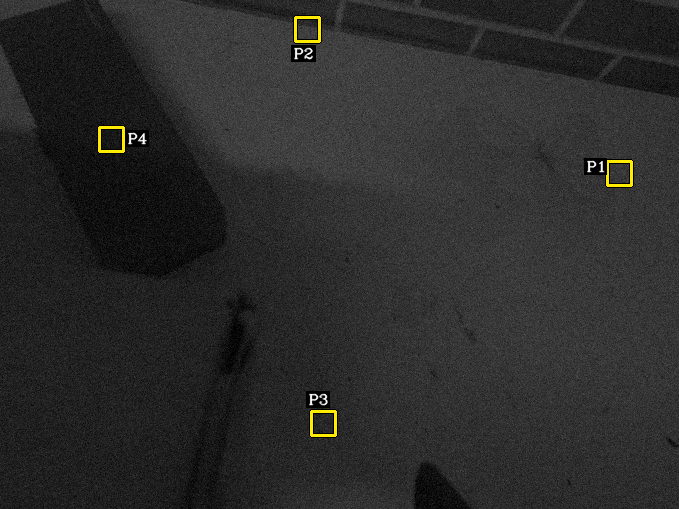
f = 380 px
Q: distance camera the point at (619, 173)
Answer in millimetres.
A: About 319 mm
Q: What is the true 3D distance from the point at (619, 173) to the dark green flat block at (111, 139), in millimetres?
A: About 356 mm
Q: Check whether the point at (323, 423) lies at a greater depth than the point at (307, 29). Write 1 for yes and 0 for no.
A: 0
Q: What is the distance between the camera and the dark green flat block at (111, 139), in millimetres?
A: About 212 mm
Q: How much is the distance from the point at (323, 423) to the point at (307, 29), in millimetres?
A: About 287 mm
